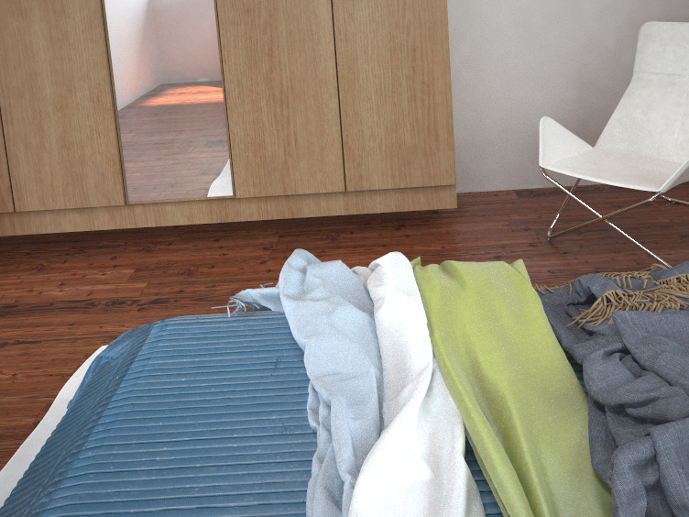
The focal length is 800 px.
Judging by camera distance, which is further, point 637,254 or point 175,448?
point 637,254

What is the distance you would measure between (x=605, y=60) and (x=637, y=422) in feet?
8.37

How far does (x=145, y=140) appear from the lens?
10.4ft

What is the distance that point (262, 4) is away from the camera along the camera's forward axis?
9.63ft

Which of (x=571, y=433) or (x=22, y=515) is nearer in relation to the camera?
(x=571, y=433)

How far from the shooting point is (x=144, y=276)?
317 cm

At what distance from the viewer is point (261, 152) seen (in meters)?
3.16

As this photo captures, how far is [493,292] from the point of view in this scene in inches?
72.7

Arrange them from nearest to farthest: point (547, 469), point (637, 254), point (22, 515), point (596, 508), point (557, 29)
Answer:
point (596, 508) < point (547, 469) < point (22, 515) < point (637, 254) < point (557, 29)

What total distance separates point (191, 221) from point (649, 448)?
2.45 metres

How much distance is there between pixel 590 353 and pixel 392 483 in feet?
1.69

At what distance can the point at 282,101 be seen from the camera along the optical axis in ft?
10.1

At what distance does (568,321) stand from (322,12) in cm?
164

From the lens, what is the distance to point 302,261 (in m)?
2.09

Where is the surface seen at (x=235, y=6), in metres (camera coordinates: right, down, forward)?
(-0.42, -0.94, 2.94)

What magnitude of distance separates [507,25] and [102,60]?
1.76 meters

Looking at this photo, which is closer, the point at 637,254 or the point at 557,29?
the point at 637,254

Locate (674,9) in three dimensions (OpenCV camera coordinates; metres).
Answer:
(1.50, -1.11, 3.42)

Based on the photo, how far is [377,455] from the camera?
1341mm

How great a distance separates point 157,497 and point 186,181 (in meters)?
1.92

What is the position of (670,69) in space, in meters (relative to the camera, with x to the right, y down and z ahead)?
(1.31, -0.74, 3.07)

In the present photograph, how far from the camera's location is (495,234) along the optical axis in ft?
10.7

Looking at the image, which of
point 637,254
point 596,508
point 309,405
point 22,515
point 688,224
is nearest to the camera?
point 596,508
